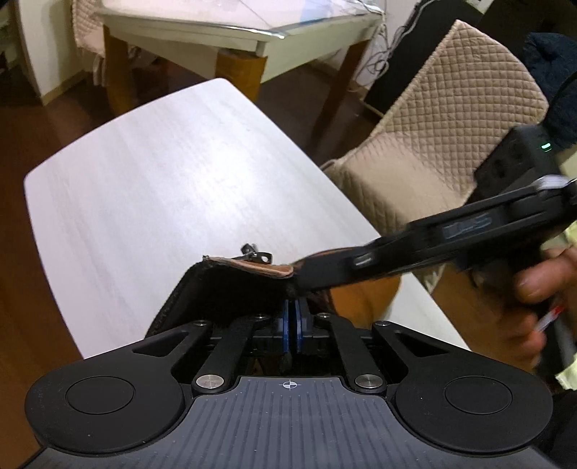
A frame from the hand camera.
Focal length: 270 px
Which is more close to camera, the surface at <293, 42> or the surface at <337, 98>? The surface at <293, 42>.
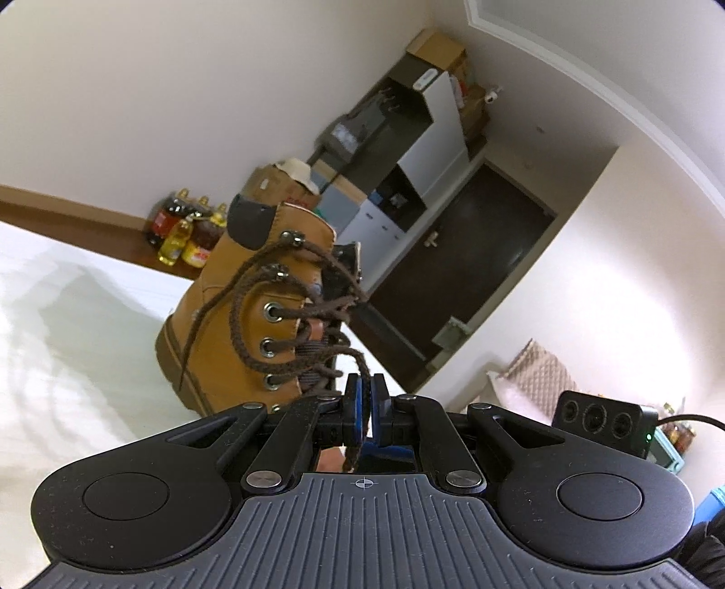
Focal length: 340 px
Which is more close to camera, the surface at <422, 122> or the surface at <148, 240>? The surface at <148, 240>.
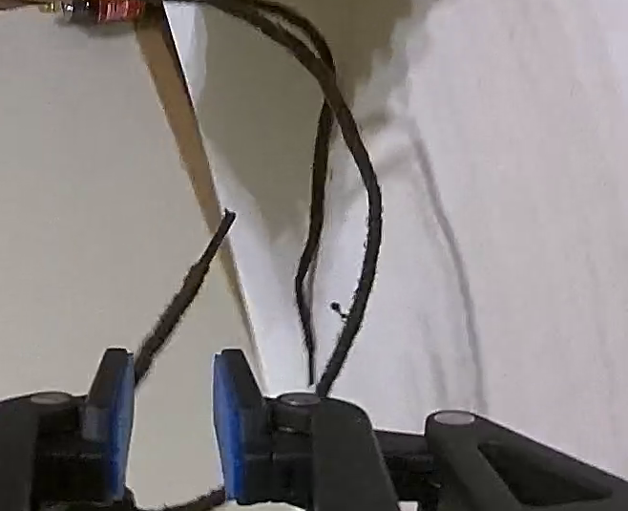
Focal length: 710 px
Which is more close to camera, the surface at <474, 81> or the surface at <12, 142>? The surface at <474, 81>.
